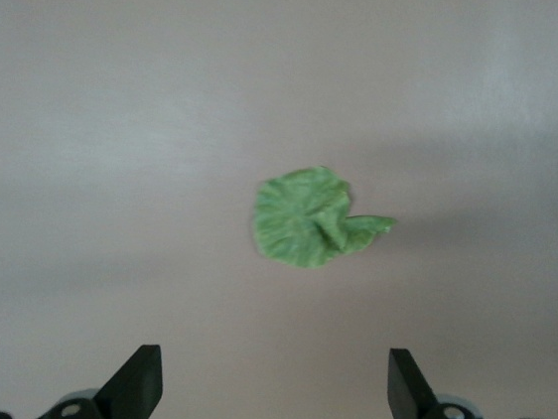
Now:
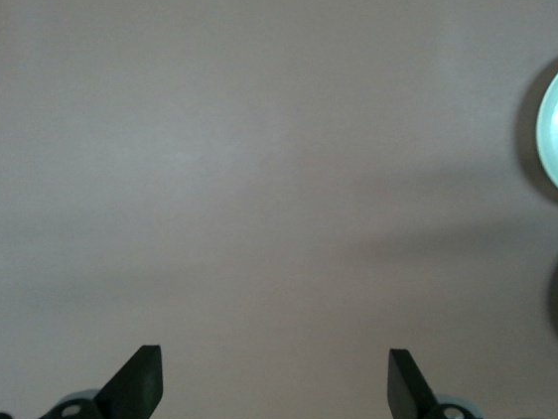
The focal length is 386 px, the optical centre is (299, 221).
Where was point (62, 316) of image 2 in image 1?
[50, 345]
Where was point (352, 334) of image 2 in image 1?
[380, 367]
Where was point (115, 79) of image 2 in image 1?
[120, 75]
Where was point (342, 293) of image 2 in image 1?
[371, 324]
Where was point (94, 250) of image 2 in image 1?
[90, 272]
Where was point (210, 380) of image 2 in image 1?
[221, 416]
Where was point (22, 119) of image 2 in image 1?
[4, 117]
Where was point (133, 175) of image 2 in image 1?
[139, 187]
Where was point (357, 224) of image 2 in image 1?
[393, 250]
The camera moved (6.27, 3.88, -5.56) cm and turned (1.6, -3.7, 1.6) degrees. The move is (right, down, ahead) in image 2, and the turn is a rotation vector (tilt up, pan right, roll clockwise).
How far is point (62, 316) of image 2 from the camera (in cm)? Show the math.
In image 1: (50, 345)
Lens distortion: small
Without the rotation = (50, 345) rotated by (-1.6, 3.7, -1.6) degrees = (85, 358)
Shift in y = 358 - 316 = 42 px
Pixels from centre = 358 - 221 = 137 px
Depth = (focal length * move down - pixels from centre * move ahead) / shift = (386 * 3.88 - 137 * (-5.56)) / 42 = (1497.68 - (-761.72)) / 42 = 2259.4 / 42 = 53.8 cm
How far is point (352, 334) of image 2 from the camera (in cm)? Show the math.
In image 1: (380, 367)
Lens distortion: small
Without the rotation = (380, 367) rotated by (-1.6, 3.7, -1.6) degrees = (412, 379)
Shift in x = 412 - 352 = 60 px
Pixels from centre = 412 - 299 = 113 px
Depth = (focal length * move right - pixels from centre * move ahead) / shift = (386 * 6.27 - 113 * (-5.56)) / 60 = (2420.22 - (-628.28)) / 60 = 3048.5 / 60 = 50.8 cm
